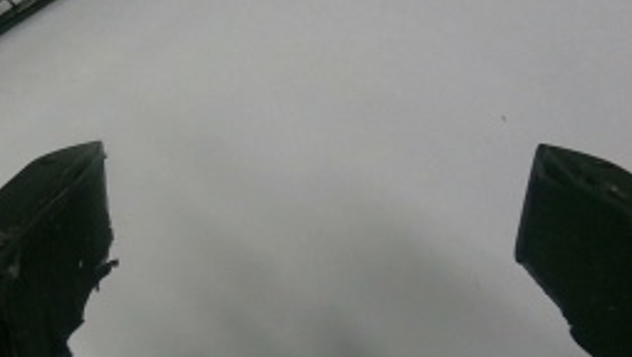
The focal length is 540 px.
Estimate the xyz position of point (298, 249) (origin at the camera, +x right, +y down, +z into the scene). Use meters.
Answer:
(-0.007, 0.026, 0.204)

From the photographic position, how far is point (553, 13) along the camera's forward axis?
0.935 feet

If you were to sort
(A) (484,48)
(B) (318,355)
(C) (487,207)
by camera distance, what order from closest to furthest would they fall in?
(B) (318,355) → (C) (487,207) → (A) (484,48)

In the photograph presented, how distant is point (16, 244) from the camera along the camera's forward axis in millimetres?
63

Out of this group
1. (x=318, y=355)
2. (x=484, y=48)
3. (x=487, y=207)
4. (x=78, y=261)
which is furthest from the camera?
(x=484, y=48)

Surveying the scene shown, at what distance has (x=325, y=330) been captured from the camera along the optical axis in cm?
18.9

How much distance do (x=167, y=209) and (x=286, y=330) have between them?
0.07 meters

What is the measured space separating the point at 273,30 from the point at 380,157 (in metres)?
0.09

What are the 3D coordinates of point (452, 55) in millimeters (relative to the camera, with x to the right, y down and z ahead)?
(65, -59, 264)

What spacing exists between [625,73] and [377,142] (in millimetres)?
129

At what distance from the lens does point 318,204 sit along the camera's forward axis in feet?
0.70

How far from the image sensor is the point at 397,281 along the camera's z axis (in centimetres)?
20.1

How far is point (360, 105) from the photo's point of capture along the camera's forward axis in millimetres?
242

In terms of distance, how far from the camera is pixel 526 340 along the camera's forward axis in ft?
0.64

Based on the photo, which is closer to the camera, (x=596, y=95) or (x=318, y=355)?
(x=318, y=355)

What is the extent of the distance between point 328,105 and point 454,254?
0.08 metres

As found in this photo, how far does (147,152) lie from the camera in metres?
0.22

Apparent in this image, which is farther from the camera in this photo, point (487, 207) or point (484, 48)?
point (484, 48)

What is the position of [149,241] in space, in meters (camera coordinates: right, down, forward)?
(-0.063, 0.024, 0.199)

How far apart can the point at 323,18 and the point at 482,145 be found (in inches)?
3.92

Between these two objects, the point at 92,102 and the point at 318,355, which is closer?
the point at 318,355

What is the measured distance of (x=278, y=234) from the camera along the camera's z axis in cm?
20.6
